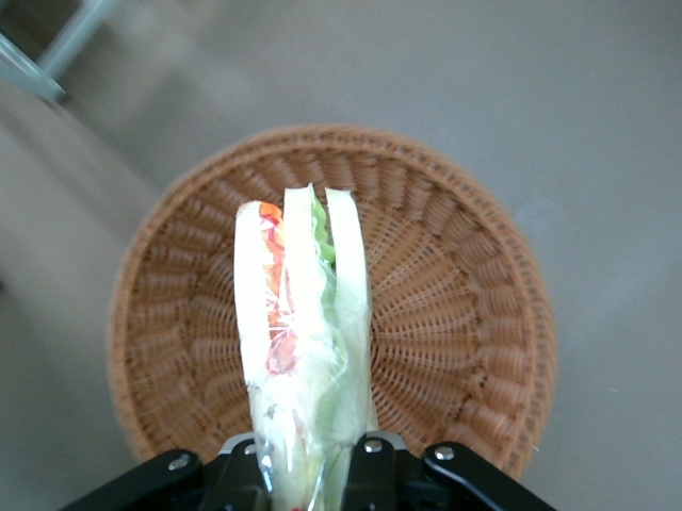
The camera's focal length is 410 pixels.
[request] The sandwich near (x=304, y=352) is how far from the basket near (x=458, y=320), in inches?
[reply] 8 in or so.
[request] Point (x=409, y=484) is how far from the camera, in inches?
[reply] I'd estimate 4 in.
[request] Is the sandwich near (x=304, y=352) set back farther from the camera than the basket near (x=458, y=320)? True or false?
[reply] False
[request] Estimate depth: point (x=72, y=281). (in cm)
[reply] 34 cm, roughly.
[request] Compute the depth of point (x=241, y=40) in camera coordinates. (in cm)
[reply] 32 cm.
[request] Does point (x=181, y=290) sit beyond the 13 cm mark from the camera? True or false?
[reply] True
